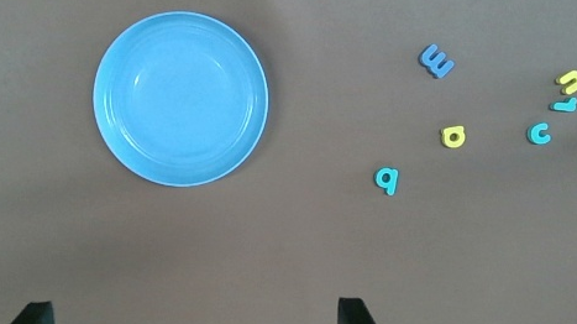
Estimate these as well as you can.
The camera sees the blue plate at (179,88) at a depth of 558 mm.
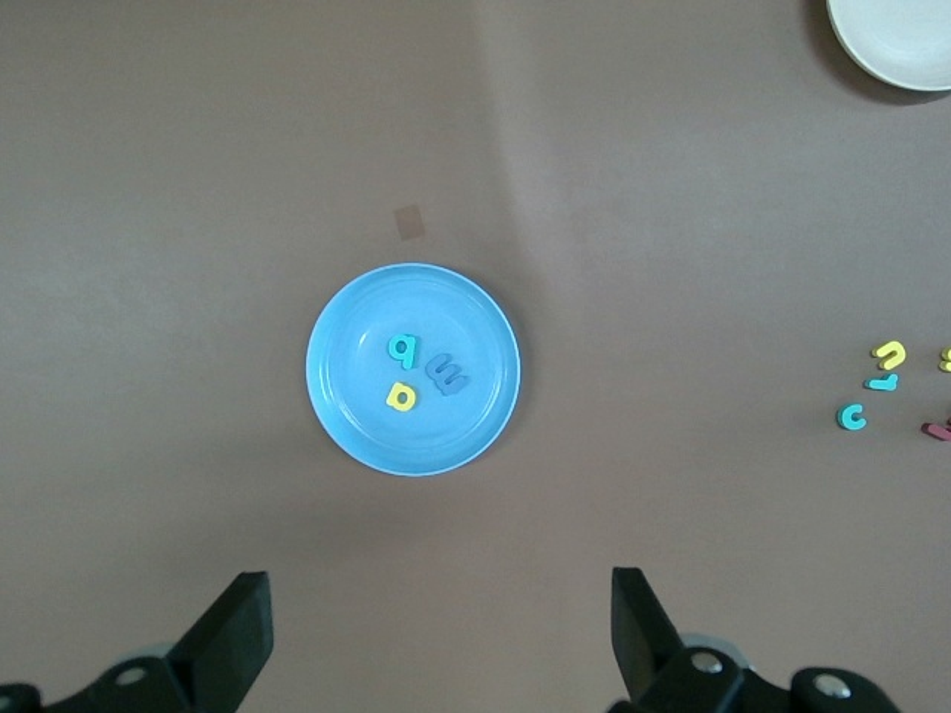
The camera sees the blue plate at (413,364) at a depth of 548 mm.
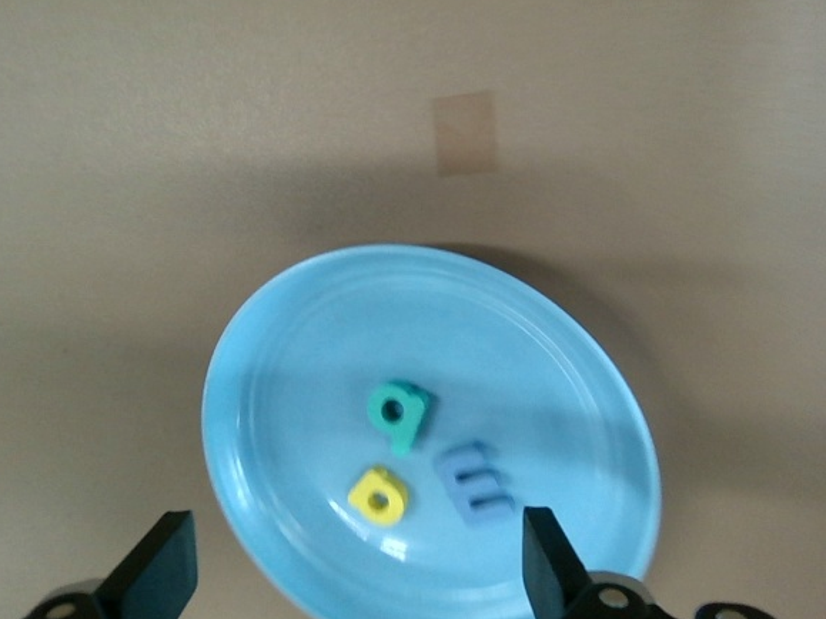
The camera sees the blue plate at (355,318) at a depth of 235 mm.
